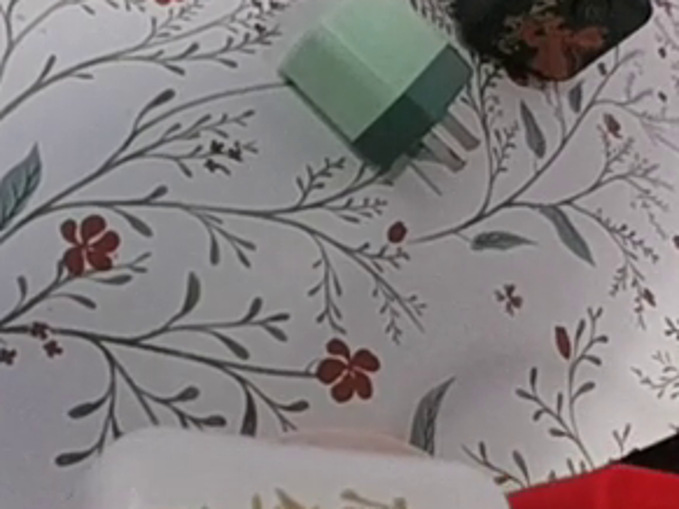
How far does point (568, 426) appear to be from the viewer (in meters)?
0.242

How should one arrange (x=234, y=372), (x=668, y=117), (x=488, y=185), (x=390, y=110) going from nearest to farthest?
(x=234, y=372) → (x=390, y=110) → (x=488, y=185) → (x=668, y=117)

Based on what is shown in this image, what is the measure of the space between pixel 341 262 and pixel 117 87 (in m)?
0.077

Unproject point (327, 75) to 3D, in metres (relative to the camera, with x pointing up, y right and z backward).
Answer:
(0.051, -0.003, -0.223)

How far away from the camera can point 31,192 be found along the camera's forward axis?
0.176 m

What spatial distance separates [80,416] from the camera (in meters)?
0.163

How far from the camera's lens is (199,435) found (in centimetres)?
8.8

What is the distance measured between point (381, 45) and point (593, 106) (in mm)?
139

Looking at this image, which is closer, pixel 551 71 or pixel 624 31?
pixel 624 31

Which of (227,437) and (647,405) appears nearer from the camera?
(227,437)

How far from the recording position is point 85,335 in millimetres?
171

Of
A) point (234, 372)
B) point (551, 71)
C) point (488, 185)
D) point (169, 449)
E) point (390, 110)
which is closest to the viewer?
point (169, 449)

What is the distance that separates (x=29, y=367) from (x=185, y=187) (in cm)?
6.3

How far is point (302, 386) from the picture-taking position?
19.6cm

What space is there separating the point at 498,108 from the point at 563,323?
0.082 meters

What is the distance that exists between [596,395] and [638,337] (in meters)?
0.039

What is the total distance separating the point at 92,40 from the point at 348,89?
0.073 m

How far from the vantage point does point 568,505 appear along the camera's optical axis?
10.7cm

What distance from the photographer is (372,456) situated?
0.095 metres

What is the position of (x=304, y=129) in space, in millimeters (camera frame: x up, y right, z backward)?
(36, -10, -230)

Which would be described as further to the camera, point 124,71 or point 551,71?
point 551,71

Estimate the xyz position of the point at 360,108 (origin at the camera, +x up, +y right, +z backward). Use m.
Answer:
(0.041, 0.006, -0.224)

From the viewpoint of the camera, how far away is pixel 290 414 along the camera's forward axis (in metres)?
0.191
